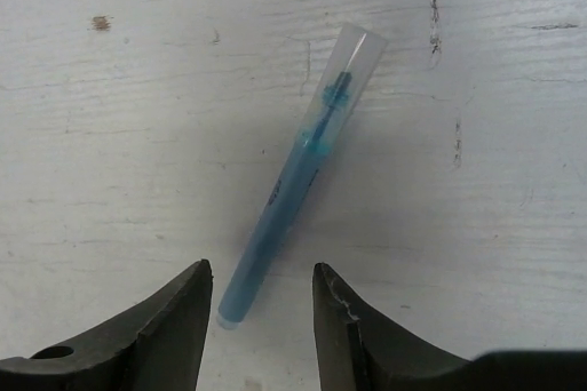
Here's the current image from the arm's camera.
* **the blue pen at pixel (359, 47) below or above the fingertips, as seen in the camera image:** Above
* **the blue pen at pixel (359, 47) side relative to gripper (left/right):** Right
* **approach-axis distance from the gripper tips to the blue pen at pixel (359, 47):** 4.8 cm
